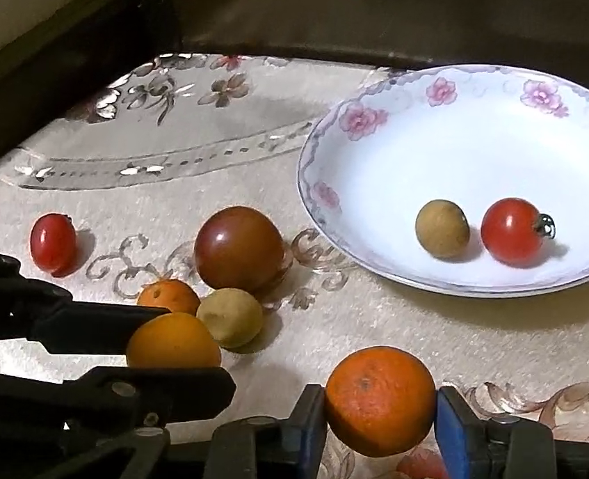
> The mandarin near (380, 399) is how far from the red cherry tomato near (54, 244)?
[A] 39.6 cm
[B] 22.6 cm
B
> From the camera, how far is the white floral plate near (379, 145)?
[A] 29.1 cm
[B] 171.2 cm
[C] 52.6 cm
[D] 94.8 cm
A
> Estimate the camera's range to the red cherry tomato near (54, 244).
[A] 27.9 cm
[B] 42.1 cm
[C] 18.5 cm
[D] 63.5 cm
A
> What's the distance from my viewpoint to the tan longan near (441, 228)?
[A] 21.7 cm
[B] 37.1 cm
A
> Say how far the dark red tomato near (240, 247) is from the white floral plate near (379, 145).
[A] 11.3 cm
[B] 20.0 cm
A
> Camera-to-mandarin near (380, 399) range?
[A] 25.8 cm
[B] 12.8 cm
B
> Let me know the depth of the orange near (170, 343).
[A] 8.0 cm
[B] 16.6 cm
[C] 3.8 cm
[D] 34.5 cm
B
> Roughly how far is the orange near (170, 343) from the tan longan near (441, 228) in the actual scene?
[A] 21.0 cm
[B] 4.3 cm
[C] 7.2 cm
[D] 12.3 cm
D
